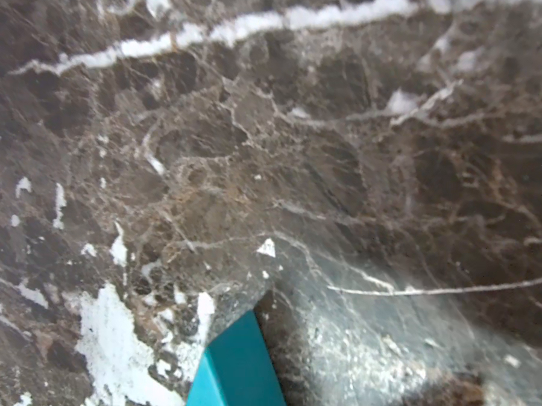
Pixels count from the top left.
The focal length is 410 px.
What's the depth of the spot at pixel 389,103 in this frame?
I'd say 0.116 m.

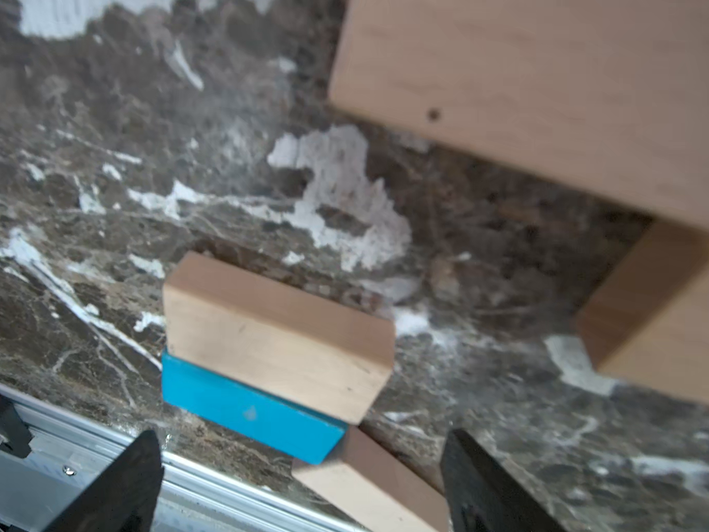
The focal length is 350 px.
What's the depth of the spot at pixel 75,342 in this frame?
I'd say 0.133 m.

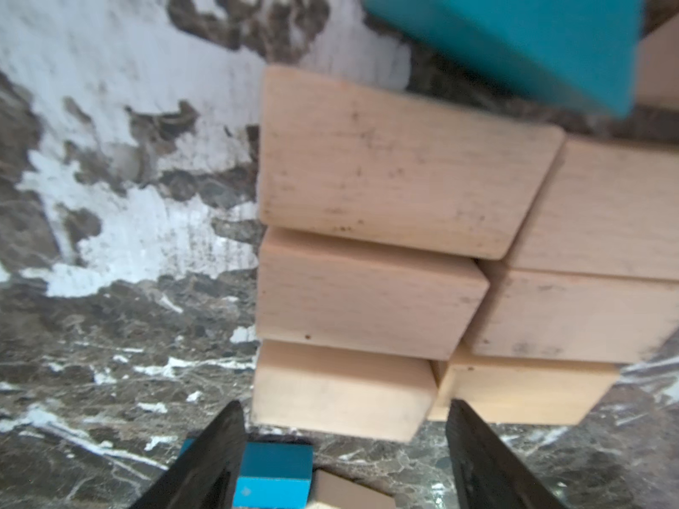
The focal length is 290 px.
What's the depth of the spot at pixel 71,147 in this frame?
I'd say 0.071 m.

